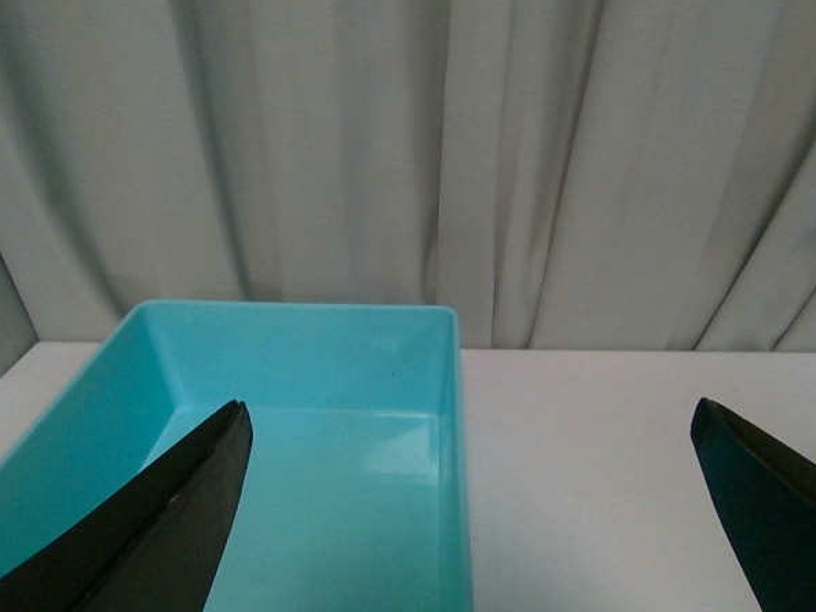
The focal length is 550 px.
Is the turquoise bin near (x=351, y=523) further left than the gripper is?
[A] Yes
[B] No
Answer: A
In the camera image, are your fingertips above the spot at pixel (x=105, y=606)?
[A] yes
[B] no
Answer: A
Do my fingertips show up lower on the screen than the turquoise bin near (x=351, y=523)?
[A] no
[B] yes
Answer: A
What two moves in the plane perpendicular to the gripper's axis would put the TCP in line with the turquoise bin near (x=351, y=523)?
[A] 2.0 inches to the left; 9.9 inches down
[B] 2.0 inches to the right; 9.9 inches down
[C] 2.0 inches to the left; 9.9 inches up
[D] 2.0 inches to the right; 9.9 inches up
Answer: A
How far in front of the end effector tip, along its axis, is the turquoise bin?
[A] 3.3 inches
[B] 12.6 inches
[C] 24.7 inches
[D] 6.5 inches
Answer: D
